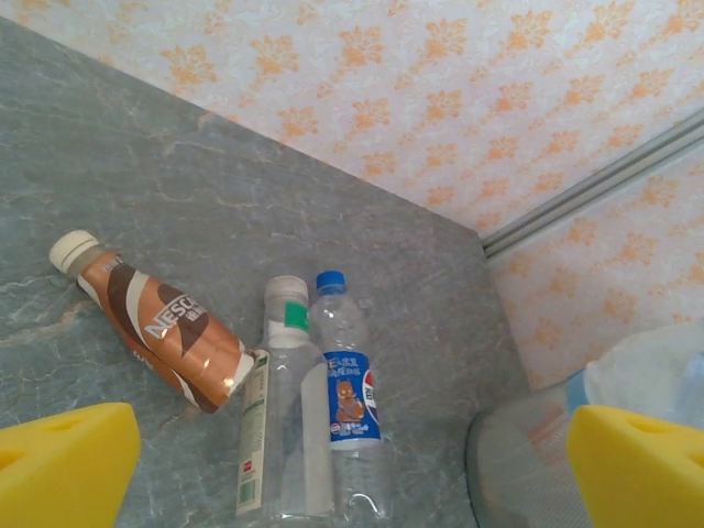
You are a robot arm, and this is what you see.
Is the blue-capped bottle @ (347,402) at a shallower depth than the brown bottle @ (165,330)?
no

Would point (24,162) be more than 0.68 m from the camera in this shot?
no

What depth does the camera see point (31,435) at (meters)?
0.075 m

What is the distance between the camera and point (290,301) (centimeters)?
39.0 cm

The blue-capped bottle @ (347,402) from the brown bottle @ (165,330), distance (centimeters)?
16.2 cm

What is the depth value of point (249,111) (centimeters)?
52.4 cm

